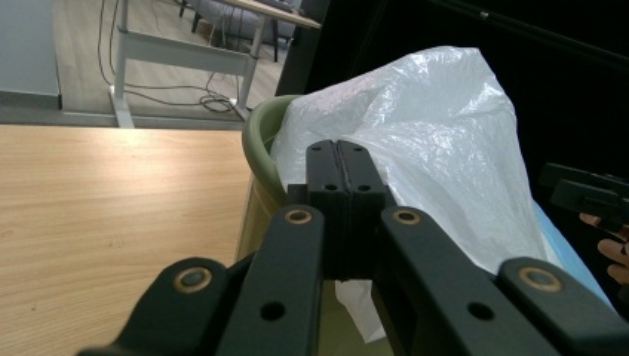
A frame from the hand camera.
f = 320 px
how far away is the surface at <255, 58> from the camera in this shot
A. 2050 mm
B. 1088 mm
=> A
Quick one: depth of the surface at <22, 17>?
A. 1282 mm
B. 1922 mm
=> A
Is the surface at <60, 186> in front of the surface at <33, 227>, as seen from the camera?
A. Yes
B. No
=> B
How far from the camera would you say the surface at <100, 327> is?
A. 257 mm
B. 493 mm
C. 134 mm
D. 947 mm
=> A
